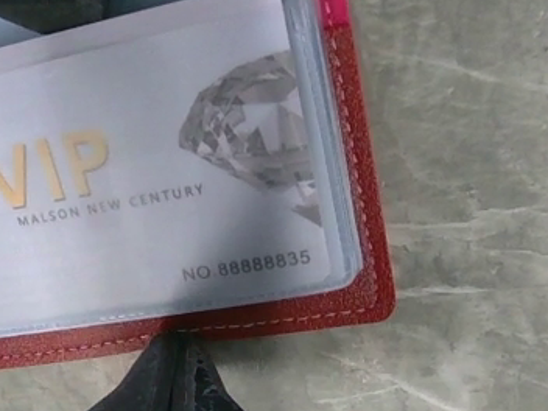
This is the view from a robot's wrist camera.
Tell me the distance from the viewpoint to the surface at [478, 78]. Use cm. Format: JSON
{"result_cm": 12.5}
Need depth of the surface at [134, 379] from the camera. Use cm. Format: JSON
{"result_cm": 10.8}
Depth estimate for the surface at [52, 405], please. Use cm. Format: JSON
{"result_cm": 16.0}
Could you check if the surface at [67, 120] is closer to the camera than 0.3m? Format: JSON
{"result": true}
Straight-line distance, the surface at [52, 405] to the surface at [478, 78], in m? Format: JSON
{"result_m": 0.121}
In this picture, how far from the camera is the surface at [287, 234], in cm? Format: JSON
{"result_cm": 12.5}
